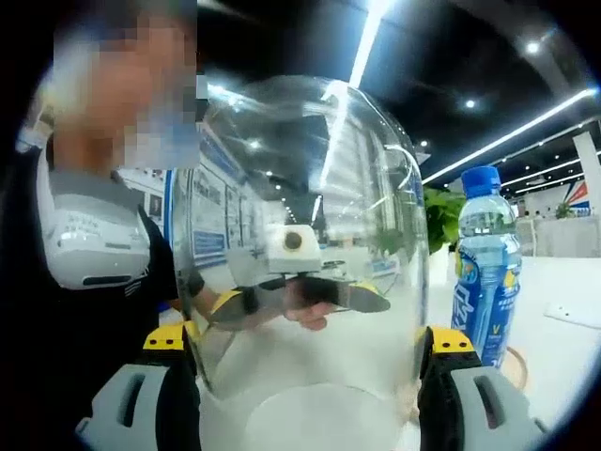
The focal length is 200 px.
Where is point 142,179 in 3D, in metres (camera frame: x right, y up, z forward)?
(-1.380, 0.422, 1.179)

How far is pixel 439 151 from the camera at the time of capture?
3180mm

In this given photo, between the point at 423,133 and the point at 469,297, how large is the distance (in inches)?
147.63

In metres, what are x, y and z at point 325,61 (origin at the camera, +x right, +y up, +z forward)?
(0.187, 1.915, 1.640)

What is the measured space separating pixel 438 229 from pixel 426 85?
2630 millimetres

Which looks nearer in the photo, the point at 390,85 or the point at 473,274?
the point at 473,274

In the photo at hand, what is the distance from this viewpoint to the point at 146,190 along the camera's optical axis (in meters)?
1.243

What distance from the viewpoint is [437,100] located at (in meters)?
1.959

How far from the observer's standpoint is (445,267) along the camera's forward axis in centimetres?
53.8

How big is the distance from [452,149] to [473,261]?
14.227 feet

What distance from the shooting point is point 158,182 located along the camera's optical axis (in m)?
1.413

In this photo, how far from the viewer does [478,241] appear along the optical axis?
11.5cm

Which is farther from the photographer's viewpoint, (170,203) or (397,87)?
(397,87)

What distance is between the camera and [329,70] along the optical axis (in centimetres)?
178.7

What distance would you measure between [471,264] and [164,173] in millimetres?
2155

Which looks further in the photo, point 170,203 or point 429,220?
point 170,203

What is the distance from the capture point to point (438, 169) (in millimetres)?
3821
